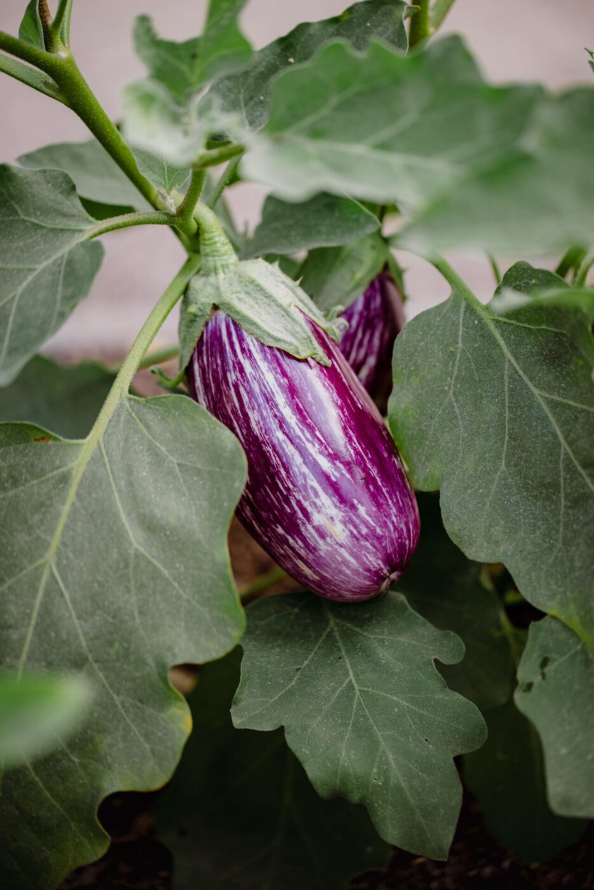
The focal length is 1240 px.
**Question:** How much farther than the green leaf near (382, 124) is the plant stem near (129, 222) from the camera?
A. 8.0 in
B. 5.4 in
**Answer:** B

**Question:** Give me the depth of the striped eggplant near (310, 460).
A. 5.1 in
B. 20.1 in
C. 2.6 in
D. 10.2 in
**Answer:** B

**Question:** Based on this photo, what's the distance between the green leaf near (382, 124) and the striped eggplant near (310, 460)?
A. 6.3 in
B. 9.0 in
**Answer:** A

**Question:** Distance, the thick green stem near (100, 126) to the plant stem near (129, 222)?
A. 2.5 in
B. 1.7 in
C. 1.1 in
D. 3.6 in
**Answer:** B

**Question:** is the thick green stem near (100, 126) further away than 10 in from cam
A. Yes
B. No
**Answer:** A

